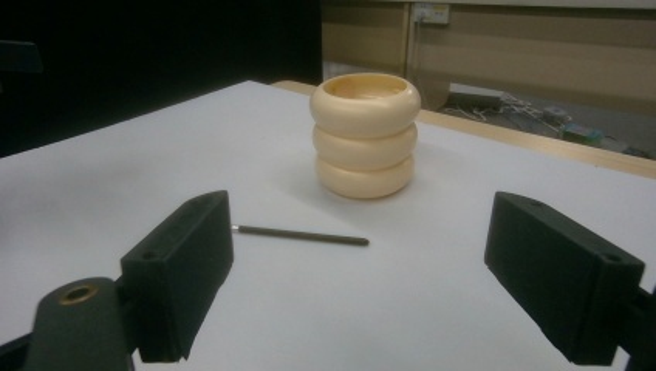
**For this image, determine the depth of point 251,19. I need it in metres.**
~1.001m.

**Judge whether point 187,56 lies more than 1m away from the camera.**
No.

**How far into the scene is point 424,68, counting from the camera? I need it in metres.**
~1.702m.

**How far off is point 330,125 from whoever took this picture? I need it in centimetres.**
~29.4cm.

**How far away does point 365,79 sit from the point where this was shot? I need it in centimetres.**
~34.6cm.

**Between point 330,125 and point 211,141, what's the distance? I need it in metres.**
~0.230m.

